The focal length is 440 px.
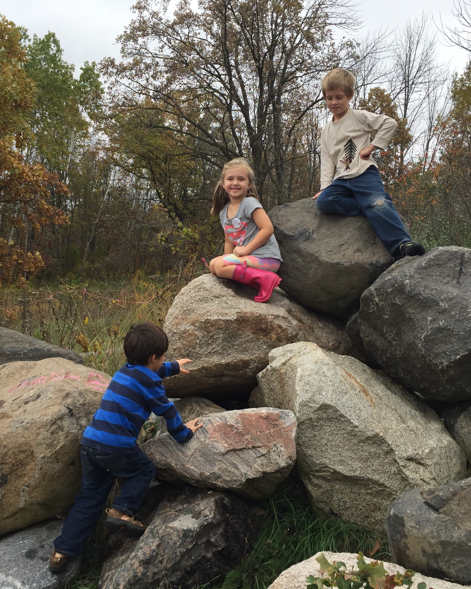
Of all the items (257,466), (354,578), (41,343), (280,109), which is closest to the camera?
(354,578)

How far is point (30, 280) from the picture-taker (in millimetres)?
16562

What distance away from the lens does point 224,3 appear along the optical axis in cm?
924

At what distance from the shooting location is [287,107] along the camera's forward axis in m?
9.80

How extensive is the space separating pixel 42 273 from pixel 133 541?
56.8ft

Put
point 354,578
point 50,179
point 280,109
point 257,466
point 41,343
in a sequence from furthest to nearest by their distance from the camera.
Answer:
point 280,109
point 50,179
point 41,343
point 257,466
point 354,578

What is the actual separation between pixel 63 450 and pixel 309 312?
2.08 m

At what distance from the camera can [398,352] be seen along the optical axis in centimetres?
278

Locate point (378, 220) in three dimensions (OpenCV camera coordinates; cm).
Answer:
(105, -54, 322)

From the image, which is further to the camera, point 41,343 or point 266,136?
point 266,136

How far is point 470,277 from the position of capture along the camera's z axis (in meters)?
2.63

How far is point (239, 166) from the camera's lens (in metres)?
3.68

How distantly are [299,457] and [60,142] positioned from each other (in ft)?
74.8

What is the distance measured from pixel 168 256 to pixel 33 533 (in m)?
11.0

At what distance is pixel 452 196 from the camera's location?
7176 mm

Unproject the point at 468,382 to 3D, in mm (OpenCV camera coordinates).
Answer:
(1361, 516, 2576)

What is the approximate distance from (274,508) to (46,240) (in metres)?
17.0

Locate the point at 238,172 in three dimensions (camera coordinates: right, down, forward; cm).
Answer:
(2, -101, 366)

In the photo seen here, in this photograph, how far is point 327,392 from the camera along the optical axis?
8.36 feet

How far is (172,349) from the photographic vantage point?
121 inches

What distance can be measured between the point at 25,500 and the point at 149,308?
395cm

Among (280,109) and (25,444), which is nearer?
(25,444)

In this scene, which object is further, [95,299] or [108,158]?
[108,158]
